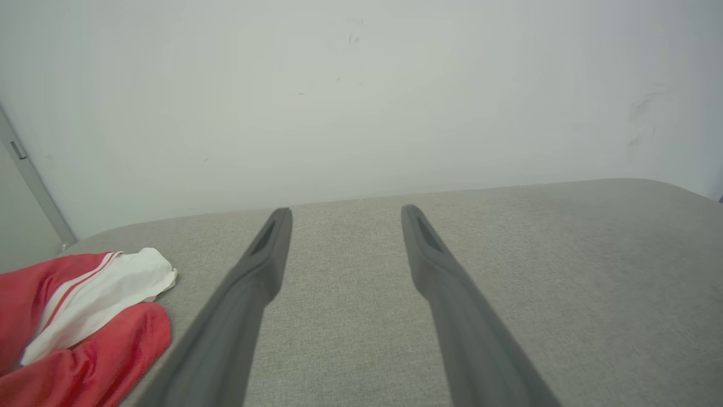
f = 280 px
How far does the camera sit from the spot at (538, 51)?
55.4 cm.
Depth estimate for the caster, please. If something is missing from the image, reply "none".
none
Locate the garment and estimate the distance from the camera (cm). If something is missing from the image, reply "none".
(79, 316), 21.8 cm
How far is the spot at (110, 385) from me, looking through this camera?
18.5 cm.
